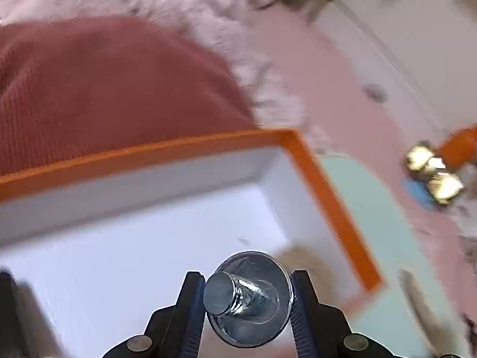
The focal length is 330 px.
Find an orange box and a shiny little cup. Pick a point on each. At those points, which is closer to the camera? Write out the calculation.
Orange box: at (345, 223), depth ≈ 20.1 cm
Shiny little cup: at (248, 299), depth ≈ 10.9 cm
Comparison: 10.9 < 20.1
Closer to the camera: shiny little cup
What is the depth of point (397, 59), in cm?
74.5
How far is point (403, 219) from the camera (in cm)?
33.9
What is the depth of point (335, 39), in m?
0.872
